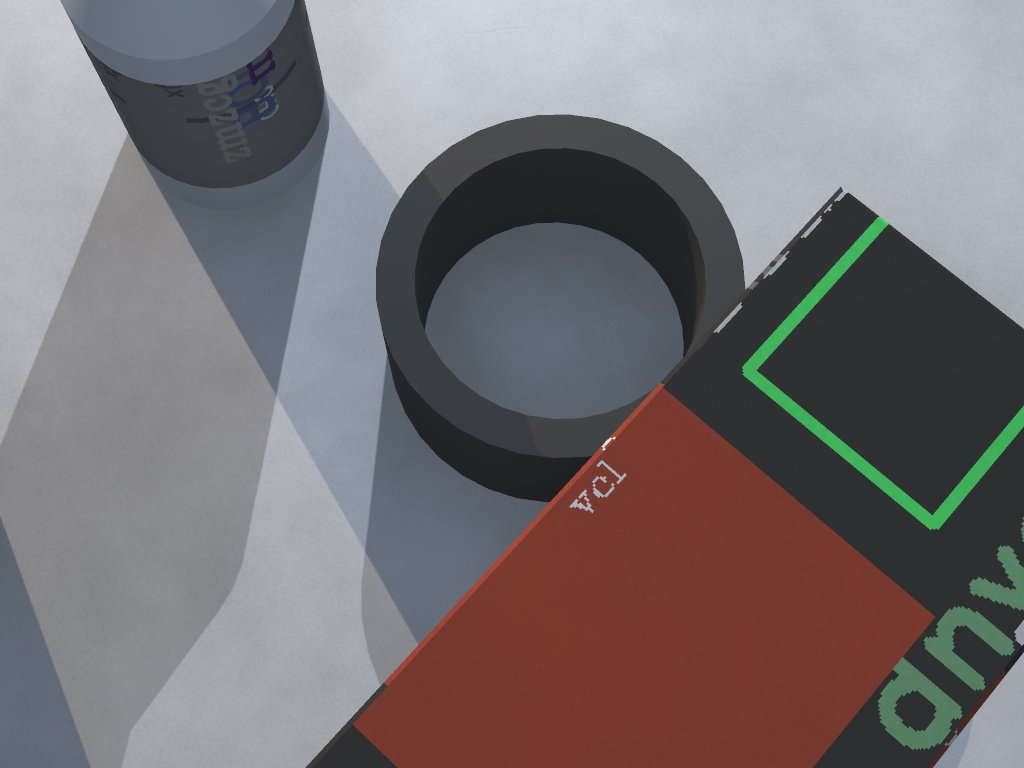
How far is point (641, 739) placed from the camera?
186mm

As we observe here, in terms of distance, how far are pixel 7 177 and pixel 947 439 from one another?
0.325 m

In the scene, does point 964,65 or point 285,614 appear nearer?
point 285,614

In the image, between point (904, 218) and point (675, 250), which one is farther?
point (904, 218)

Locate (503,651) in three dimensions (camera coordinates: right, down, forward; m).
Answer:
(-0.001, 0.035, 0.189)

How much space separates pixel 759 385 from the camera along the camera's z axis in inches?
7.90

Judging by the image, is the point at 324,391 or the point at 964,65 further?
the point at 964,65

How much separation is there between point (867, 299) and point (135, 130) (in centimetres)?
25.5

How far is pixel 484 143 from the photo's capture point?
1.265ft

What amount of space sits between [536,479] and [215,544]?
0.305ft

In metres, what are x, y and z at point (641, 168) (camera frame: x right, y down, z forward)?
(0.035, -0.058, 0.383)

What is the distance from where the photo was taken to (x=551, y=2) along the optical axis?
0.454m

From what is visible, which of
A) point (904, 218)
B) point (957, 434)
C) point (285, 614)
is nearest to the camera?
point (957, 434)

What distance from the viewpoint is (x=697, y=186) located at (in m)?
0.382

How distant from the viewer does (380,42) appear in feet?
1.475

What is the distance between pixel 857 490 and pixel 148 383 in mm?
266

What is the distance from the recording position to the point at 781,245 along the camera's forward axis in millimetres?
429

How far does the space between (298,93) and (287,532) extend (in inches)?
4.80

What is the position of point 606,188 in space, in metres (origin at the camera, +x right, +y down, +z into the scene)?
(0.027, -0.055, 0.402)

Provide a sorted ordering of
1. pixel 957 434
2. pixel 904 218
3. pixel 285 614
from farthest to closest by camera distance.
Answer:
pixel 904 218 → pixel 285 614 → pixel 957 434

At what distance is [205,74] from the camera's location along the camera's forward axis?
358 mm

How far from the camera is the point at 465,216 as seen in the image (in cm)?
40.3

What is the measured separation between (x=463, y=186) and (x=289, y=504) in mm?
102
